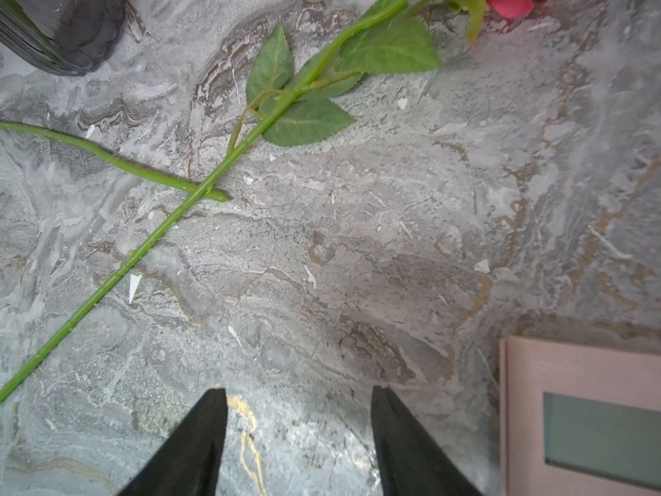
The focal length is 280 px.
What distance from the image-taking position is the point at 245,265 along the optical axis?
163 millimetres

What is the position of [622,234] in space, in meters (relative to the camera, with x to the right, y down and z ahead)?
(0.119, -0.005, 0.128)

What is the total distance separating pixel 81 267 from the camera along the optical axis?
193 millimetres

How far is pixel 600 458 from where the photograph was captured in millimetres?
107

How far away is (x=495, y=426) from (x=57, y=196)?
0.330 meters

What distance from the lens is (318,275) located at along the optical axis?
0.153 metres

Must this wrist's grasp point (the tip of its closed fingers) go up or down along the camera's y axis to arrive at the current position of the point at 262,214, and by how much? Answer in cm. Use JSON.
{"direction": "up", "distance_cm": 6.8}

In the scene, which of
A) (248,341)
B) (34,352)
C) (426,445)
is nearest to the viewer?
(426,445)

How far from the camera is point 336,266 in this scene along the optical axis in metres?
0.151

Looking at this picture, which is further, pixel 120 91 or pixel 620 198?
pixel 120 91

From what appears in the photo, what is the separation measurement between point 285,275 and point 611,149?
0.158 metres

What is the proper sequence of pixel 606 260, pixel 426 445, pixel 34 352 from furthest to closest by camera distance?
pixel 34 352
pixel 606 260
pixel 426 445

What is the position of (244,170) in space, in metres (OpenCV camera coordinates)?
(-0.056, -0.047, 0.172)

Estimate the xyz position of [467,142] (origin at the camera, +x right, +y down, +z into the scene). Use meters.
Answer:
(0.067, -0.049, 0.145)

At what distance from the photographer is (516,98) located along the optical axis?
14.3 cm

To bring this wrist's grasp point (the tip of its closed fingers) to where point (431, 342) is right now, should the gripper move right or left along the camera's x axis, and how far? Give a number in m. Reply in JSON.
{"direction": "right", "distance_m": 0.056}

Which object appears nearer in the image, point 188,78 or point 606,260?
point 606,260

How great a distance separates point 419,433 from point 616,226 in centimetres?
12.2

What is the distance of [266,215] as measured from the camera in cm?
16.4

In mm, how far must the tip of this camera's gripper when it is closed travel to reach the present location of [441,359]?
72

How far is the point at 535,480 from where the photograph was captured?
0.110 meters

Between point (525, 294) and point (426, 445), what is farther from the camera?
point (525, 294)

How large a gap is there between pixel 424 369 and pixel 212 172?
15.3 cm

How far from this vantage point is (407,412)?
82mm

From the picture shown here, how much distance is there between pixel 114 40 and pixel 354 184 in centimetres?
24.4

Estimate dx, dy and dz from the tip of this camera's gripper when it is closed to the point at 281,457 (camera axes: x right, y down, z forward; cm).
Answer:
(-1.6, 5.2, 4.8)

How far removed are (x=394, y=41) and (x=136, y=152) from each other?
192 mm
